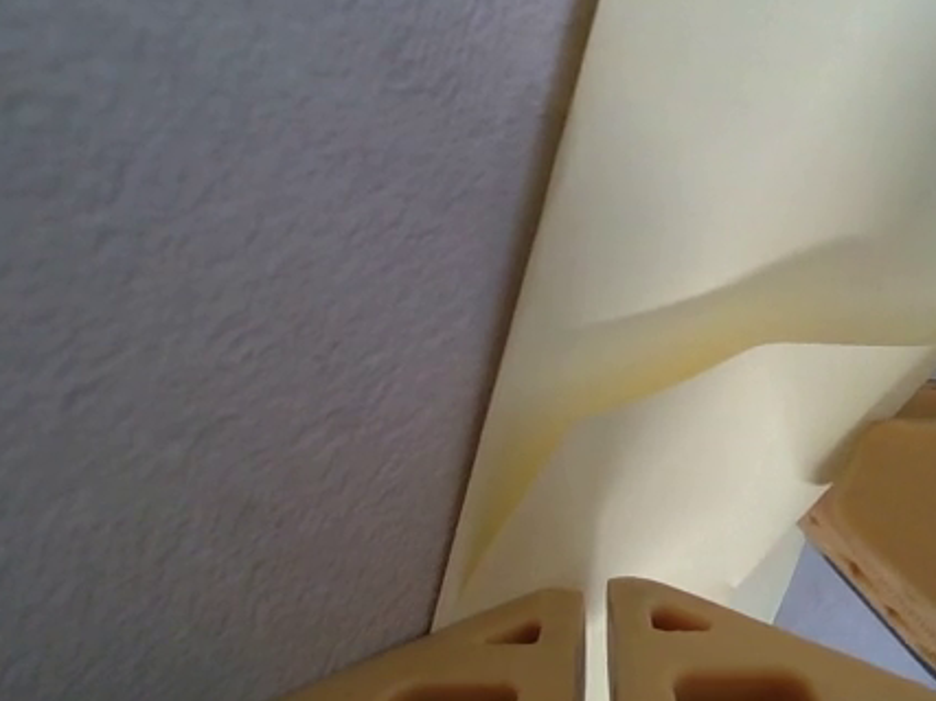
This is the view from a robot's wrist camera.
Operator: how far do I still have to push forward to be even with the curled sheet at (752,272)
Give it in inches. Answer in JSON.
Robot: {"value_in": 0.9}
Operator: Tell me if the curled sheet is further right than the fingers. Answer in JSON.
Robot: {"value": true}
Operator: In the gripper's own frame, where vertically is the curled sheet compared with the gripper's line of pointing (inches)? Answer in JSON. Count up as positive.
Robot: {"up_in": 1.3}
